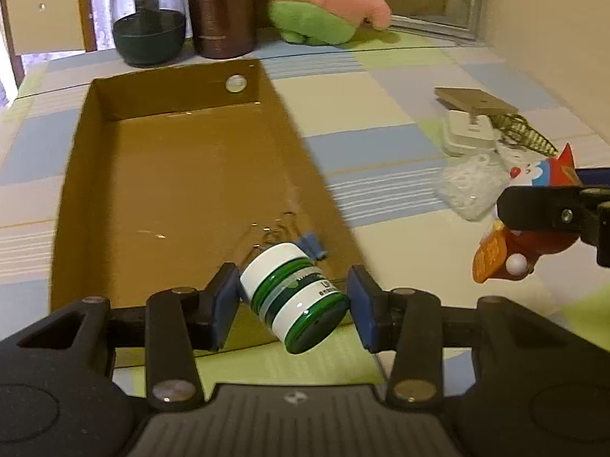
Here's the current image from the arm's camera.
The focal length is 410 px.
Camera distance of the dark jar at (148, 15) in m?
About 0.575 m.
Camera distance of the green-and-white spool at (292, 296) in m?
About 0.133 m.
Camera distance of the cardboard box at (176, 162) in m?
About 0.431 m.
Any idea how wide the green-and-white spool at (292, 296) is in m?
About 0.027 m.
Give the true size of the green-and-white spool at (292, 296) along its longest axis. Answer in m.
About 0.038 m.
